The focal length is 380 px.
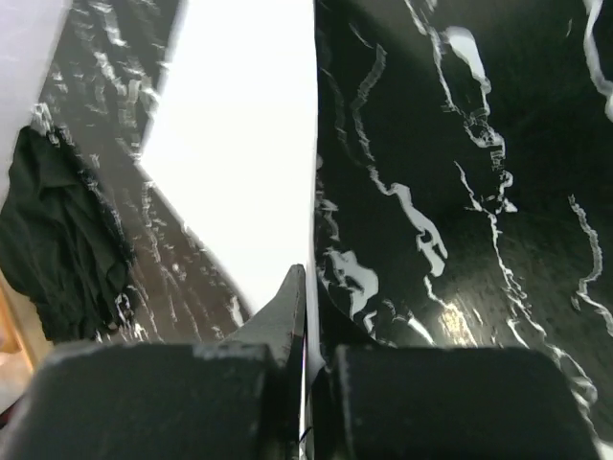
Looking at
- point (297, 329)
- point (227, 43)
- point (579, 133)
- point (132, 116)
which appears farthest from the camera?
point (132, 116)

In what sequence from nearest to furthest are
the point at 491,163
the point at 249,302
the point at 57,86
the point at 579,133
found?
the point at 579,133, the point at 491,163, the point at 249,302, the point at 57,86

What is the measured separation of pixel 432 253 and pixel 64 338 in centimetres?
54.4

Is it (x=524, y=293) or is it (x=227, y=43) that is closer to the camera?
(x=524, y=293)

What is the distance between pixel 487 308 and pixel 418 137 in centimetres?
9.1

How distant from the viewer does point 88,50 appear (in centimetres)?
36.1

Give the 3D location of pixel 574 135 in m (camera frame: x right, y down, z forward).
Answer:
(0.105, -0.039, 0.148)

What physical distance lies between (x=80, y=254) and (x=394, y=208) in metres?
0.39

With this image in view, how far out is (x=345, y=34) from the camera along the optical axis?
197 millimetres

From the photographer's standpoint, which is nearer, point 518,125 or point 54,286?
point 518,125

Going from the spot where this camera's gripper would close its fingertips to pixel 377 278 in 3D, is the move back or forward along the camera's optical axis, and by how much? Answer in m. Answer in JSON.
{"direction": "forward", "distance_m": 0.069}

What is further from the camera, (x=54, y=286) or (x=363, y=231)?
(x=54, y=286)

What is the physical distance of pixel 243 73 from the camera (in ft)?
0.81

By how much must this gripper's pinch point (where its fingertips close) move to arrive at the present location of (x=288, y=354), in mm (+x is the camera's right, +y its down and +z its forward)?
(-2, 3, -81)

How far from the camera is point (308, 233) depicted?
24.2 centimetres

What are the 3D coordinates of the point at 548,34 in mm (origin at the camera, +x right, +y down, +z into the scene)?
(94, -79, 146)

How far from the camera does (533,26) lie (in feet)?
0.48

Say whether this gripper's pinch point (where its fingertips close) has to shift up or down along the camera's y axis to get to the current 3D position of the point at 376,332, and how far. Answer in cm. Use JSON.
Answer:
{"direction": "down", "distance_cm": 4.0}

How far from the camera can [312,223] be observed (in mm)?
238

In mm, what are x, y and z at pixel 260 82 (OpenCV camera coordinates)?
(-32, -97, 240)

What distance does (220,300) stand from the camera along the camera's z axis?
1.039 feet

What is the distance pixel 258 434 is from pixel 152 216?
35.2 centimetres

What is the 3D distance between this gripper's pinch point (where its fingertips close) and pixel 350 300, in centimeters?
9.1

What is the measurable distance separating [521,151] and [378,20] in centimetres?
9.4

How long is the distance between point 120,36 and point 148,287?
238mm

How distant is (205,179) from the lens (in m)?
0.29

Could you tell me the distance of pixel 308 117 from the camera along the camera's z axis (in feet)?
0.73
